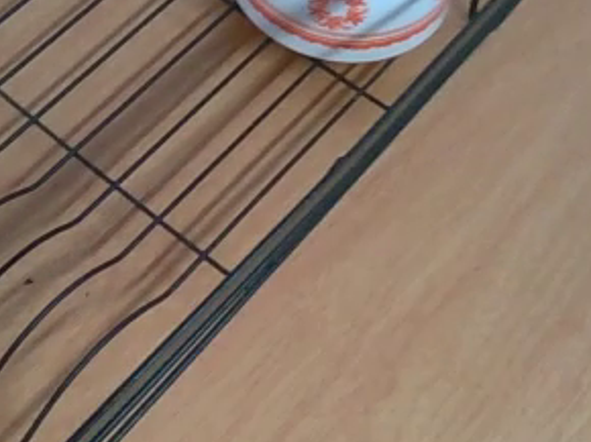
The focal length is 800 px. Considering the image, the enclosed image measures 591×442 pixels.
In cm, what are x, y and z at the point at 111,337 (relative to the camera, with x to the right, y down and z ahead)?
(-7.9, 5.0, 33.4)

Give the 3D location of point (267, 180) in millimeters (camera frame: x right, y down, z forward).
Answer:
(-14, -20, 390)

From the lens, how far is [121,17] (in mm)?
413

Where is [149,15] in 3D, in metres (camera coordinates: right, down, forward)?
(-0.077, -0.109, 0.417)

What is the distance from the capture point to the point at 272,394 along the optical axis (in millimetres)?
346

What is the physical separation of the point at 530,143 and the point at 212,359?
20.1 cm

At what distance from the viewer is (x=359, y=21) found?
37.5cm

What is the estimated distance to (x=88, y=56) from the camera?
0.40 metres

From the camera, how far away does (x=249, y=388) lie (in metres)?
0.34

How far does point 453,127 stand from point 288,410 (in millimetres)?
173

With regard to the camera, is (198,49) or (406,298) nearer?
(406,298)

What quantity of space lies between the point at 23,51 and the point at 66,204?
0.09 m

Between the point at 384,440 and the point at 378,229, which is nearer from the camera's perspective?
the point at 384,440

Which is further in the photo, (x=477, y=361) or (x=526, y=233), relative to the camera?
(x=526, y=233)

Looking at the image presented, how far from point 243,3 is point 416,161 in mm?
116

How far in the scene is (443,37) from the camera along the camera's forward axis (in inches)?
17.48

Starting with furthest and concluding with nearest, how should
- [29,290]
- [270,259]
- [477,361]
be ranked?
[477,361], [29,290], [270,259]

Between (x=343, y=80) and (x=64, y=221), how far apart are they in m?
0.15

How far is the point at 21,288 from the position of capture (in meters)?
0.34

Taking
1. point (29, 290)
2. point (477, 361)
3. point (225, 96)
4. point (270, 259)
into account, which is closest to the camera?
point (270, 259)

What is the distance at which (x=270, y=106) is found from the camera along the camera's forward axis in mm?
405

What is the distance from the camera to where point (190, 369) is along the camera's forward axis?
1.125ft

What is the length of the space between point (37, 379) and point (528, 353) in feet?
0.72
